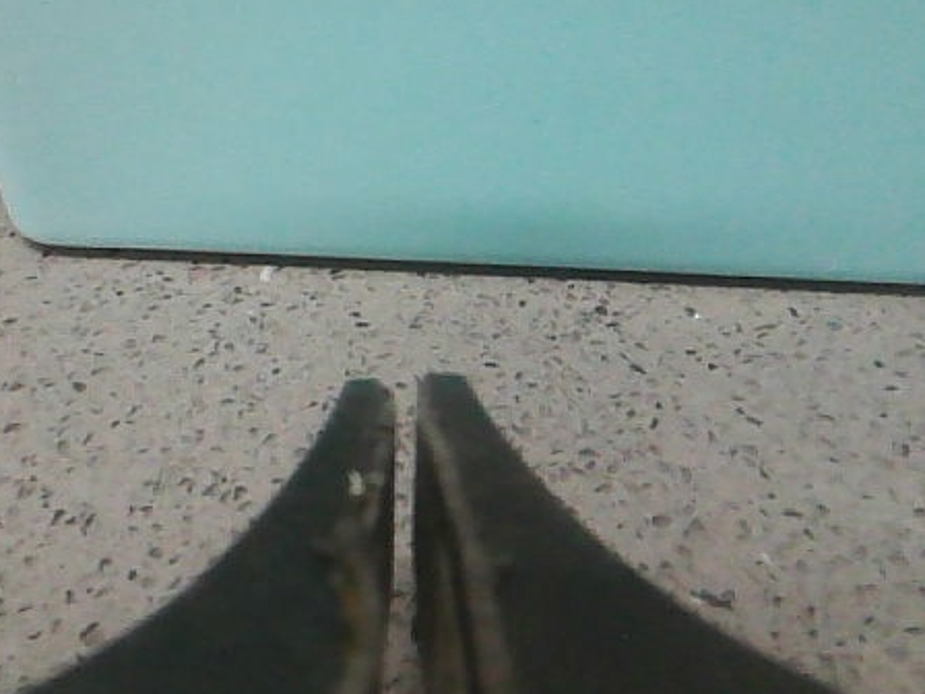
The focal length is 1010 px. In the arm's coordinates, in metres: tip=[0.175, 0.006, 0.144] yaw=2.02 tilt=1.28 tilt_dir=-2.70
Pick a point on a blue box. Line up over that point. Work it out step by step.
Blue box: pixel (502, 15)
Spot straight below the gripper: (375, 686)
Error right in the image ≈ 0.015 m
Error up in the image ≈ 0.083 m
Image right, in the arm's axes = (cos(yaw), sin(yaw)) = (cos(2.02), sin(2.02)) = (-0.434, 0.901)
Image up, in the arm's axes = (-sin(yaw), cos(yaw)) = (-0.901, -0.434)
Move = error right × image right + error up × image up = 0.015 × (-0.434, 0.901) + 0.083 × (-0.901, -0.434) = (-0.081, -0.023) m
Goal = tip + move = (0.175, 0.006) + (-0.081, -0.023) = (0.094, -0.017) m
Length of the move = √((-0.081)² + (-0.023)²) = 0.084 m
Already lined up (within 0.02 m)? 0.084 ≥ 0.02, so no
